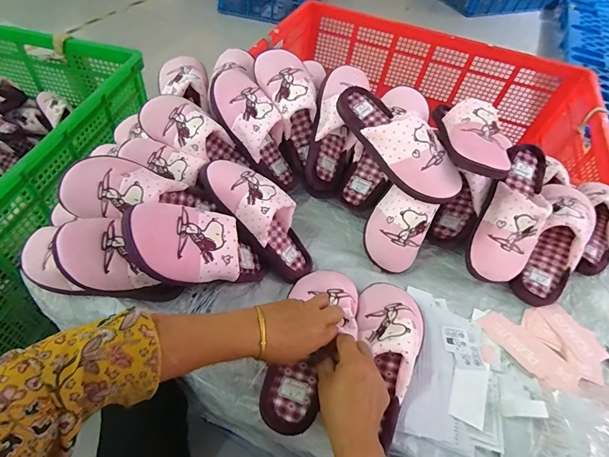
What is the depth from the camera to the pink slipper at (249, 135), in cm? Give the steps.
Edges: (214, 76), (296, 183)
Actual size across the view ≈ 24.9 cm
Size in the image = √((296 − 214)² + (183 − 76)²) = 135 px
Focal length ≈ 350 px
Distance = focal length × actual size ÷ size in the image = 350 × 24.9 ÷ 135 = 64.6 cm
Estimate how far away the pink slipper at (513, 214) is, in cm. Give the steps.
Edges: (540, 149), (483, 281)
Actual size across the view ≈ 23.8 cm
Size in the image = √((540 − 483)² + (281 − 149)²) = 144 px
Distance = focal length × actual size ÷ size in the image = 350 × 23.8 ÷ 144 = 57.8 cm
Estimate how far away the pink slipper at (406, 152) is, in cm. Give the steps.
Edges: (354, 87), (447, 202)
Actual size across the view ≈ 23.7 cm
Size in the image = √((447 − 354)² + (202 − 87)²) = 148 px
Distance = focal length × actual size ÷ size in the image = 350 × 23.7 ÷ 148 = 56.0 cm
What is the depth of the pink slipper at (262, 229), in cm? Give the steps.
Edges: (219, 160), (306, 274)
Actual size across the view ≈ 24.3 cm
Size in the image = √((306 − 219)² + (274 − 160)²) = 143 px
Distance = focal length × actual size ÷ size in the image = 350 × 24.3 ÷ 143 = 59.5 cm
